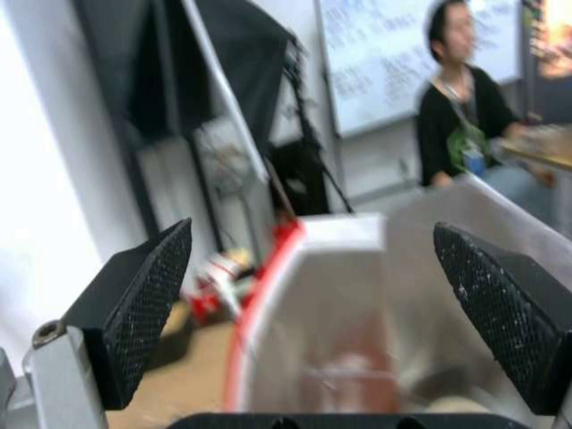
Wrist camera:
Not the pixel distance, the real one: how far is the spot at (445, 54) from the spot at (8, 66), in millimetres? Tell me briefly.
Measured point to point, the spot at (445, 54) and the spot at (8, 66) are 1740 millimetres apart.
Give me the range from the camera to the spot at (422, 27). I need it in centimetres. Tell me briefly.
The spot at (422, 27) lies at roughly 214.2 centimetres from the camera.
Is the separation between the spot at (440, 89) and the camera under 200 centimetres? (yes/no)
Yes
